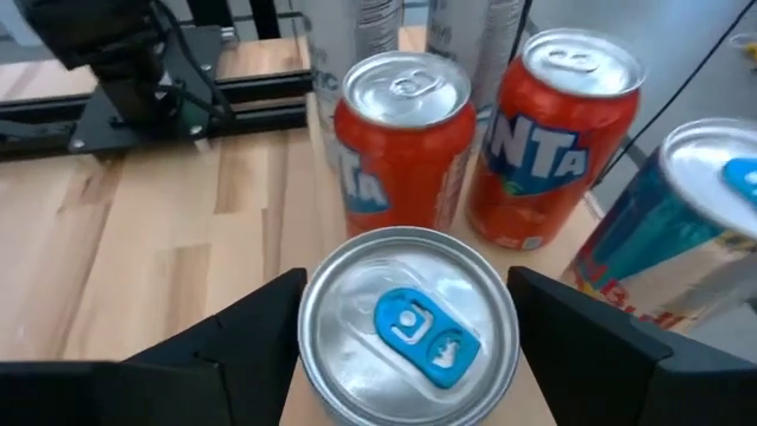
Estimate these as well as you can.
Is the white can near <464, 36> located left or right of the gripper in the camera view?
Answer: right
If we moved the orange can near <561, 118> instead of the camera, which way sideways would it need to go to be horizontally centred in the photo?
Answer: left
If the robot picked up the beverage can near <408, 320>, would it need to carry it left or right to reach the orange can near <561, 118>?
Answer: right
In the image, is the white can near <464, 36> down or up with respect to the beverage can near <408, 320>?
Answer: up
